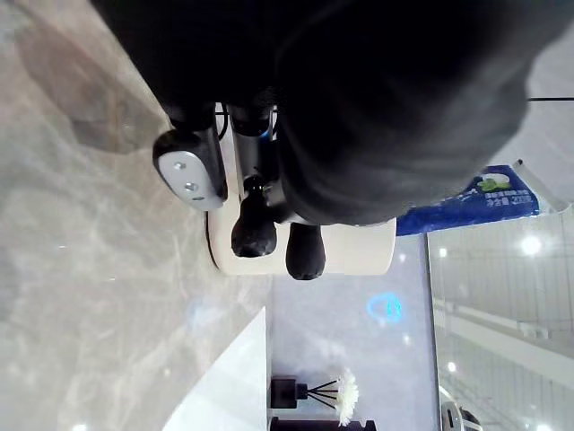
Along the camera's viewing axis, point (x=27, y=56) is 2.6 in out.
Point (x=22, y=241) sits 2.6 in from the camera.
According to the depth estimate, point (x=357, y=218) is 2.9 in from the camera.
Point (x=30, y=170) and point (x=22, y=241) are 0.7 in apart.
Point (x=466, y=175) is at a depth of 2.5 in.
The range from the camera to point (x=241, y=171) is 4.6 in.
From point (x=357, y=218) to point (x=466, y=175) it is 1.1 in.
